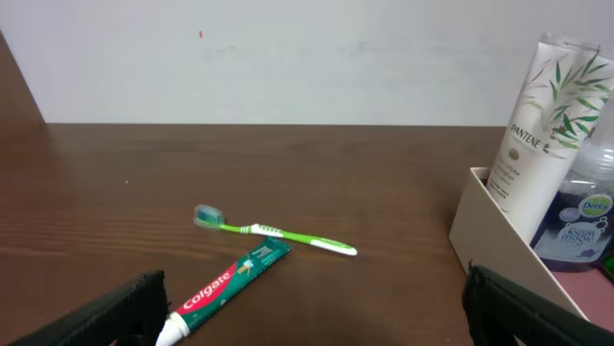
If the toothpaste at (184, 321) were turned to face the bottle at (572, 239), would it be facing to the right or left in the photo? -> right
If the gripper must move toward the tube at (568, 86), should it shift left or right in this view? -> right
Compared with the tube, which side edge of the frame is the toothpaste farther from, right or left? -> right
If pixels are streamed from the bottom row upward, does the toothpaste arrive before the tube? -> yes
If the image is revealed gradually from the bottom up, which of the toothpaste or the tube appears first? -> the toothpaste
